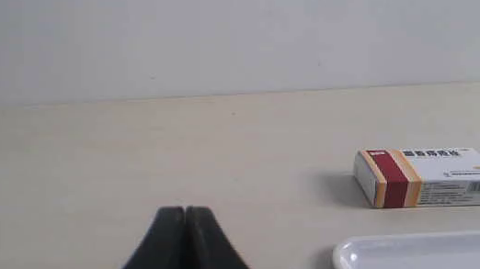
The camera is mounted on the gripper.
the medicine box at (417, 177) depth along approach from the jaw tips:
28.2 centimetres
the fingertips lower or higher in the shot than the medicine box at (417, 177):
lower
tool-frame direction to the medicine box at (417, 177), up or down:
down
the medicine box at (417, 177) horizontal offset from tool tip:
right 21.8 centimetres
